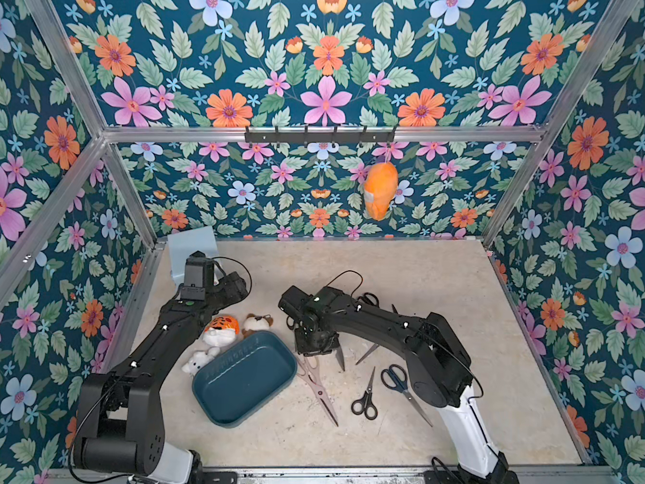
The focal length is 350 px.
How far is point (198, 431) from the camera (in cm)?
83.9
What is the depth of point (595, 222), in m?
0.82
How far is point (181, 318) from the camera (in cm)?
61.1
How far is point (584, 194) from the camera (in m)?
0.85
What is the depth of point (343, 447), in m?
0.81
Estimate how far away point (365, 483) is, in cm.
76.5
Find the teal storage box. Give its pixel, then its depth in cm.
(235, 384), 90.8 cm
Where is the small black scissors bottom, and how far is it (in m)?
(366, 404), 0.866 m
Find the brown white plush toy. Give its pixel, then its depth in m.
(253, 323), 0.985 m
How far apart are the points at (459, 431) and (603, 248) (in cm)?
55.9
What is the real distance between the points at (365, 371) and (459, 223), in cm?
64.0
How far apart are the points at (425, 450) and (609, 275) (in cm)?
57.1
